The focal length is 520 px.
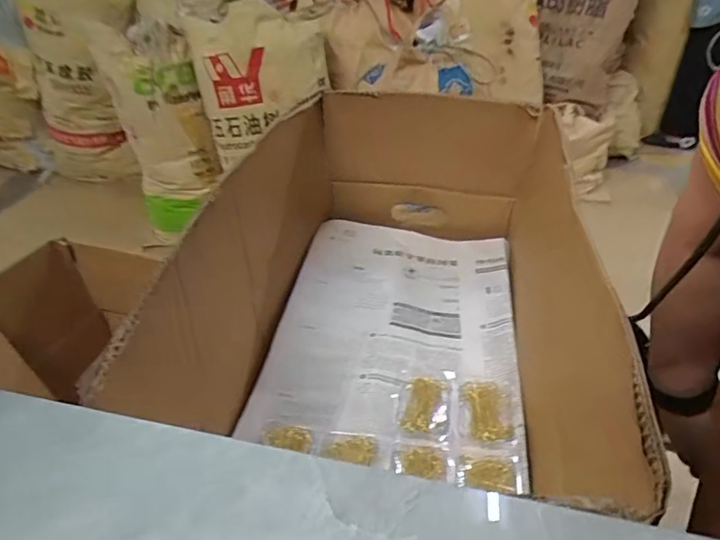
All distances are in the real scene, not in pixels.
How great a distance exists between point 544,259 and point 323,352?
0.35 meters

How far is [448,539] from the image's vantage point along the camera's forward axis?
0.18 m

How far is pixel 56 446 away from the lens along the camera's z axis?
207 millimetres

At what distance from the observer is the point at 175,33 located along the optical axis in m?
1.69

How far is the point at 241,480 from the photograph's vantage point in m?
0.20

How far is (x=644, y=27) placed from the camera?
79.97 inches

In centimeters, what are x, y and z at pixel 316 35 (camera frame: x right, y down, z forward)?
(-13.0, -71.3, 159.6)

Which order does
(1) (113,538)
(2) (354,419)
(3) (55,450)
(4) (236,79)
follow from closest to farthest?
(1) (113,538), (3) (55,450), (2) (354,419), (4) (236,79)

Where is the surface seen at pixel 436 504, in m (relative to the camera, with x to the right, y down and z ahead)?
(0.028, 0.085, 0.190)

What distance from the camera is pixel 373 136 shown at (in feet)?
2.67

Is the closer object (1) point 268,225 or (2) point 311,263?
(1) point 268,225

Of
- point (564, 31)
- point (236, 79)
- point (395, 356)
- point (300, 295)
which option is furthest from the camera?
point (564, 31)

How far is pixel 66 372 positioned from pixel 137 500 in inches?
29.97

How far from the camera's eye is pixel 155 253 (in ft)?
6.13

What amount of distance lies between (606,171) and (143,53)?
5.694ft

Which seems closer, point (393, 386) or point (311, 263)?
point (393, 386)

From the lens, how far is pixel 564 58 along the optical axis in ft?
6.10

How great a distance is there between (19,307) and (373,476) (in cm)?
79.2

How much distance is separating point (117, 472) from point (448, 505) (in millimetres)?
124

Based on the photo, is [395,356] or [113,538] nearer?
[113,538]

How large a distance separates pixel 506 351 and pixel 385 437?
200 mm

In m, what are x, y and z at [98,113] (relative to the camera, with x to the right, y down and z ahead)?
(-1.055, -0.633, 2.133)

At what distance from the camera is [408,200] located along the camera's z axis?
2.907 ft
